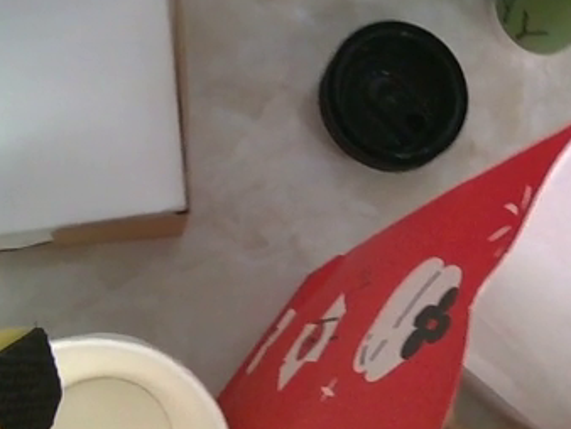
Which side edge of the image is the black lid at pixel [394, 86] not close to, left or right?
left
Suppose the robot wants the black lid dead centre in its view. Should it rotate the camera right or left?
right
